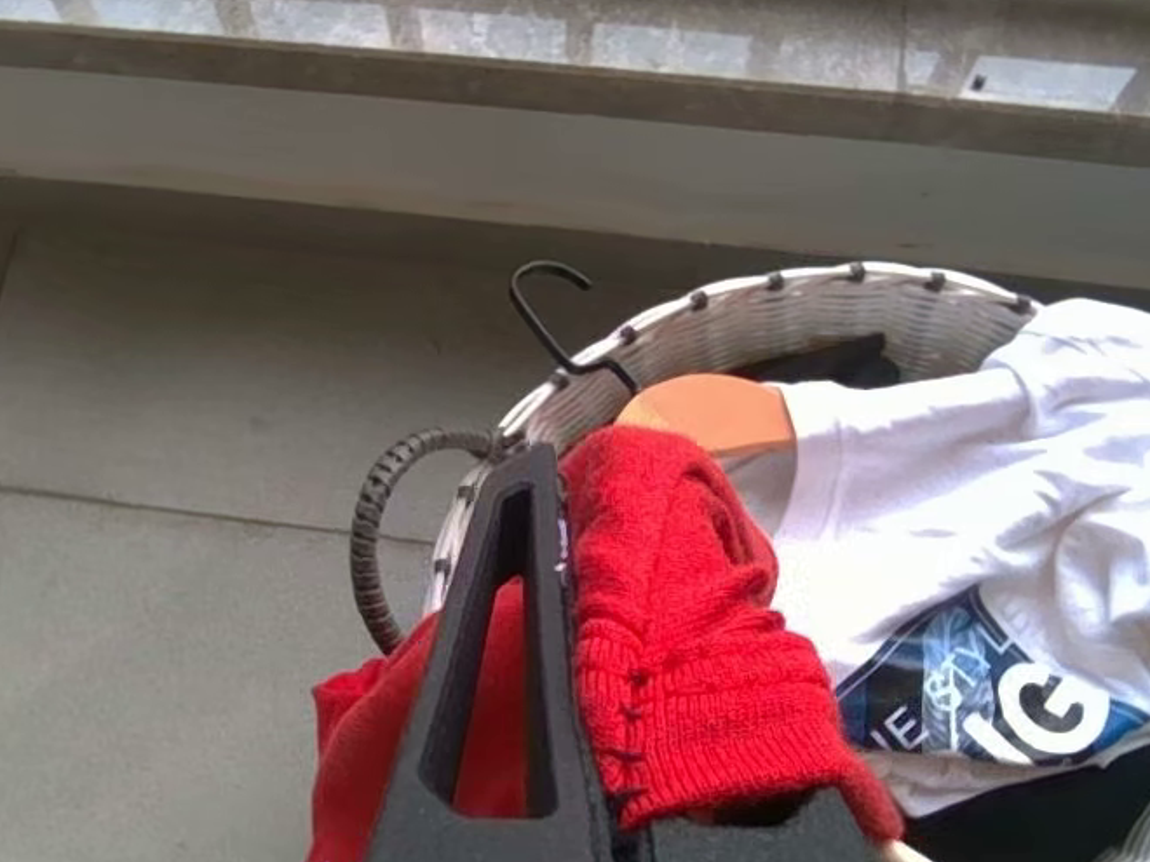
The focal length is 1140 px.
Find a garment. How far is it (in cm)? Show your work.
Pixel: (1027, 500)
Edges: (988, 360), (1109, 756)
Span in pixels = sqrt((1109 - 988)**2 + (756 - 360)**2) = 414 px
Real span ~ 18.6 cm
Distance from the camera = focal length * real span / span in pixels = 1140 * 18.6 / 414 = 51.2 cm
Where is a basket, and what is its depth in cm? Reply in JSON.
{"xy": [741, 321], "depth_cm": 58.7}
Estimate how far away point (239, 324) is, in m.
0.963
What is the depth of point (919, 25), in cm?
68.0
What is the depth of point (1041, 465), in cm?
51.2
